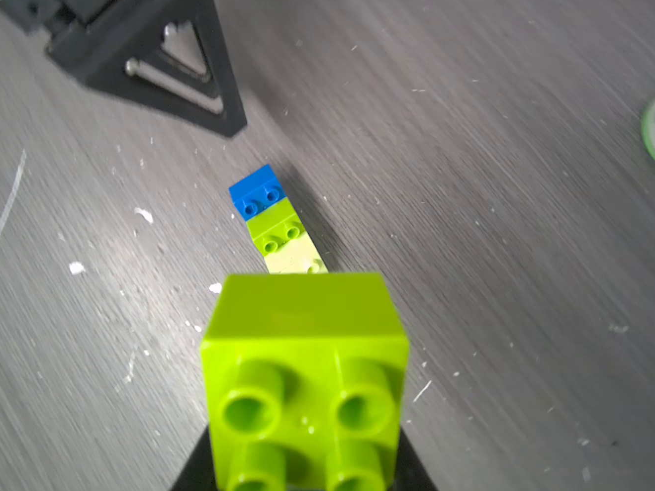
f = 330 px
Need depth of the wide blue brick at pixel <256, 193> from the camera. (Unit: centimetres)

I'd estimate 21 cm.

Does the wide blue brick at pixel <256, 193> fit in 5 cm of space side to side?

Yes

